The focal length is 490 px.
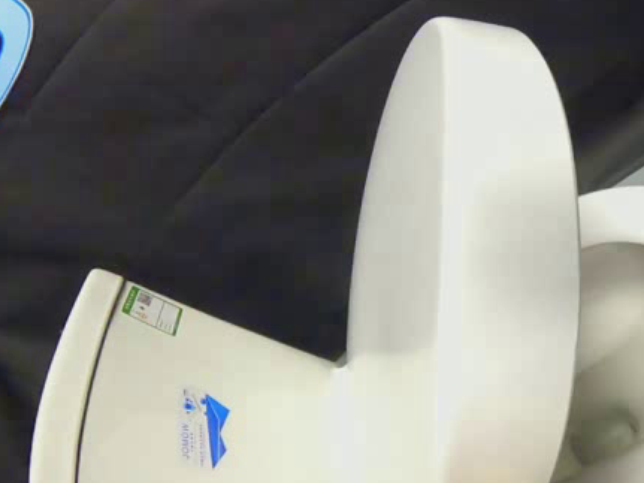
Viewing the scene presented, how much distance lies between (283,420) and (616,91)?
33.27 inches

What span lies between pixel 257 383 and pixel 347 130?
500mm

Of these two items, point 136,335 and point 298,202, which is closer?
point 136,335

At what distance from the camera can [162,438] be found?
0.394 meters

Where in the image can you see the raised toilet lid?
(466, 274)

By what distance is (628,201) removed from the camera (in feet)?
1.156

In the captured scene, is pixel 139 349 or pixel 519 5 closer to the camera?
pixel 139 349

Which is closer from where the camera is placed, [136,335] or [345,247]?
[136,335]

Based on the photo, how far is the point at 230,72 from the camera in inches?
28.85

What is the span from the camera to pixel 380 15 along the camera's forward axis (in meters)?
0.685

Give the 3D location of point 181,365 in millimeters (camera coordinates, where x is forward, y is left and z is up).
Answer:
(467, 150, -129)

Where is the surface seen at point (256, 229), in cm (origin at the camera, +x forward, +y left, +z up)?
(92.4, 12.6, 2.8)

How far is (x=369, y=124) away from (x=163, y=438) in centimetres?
62.3

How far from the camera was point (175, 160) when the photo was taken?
82.1 cm

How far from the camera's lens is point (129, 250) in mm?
919

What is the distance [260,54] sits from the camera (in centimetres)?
71.7

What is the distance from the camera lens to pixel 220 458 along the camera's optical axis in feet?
1.326

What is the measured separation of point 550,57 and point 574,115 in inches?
5.97
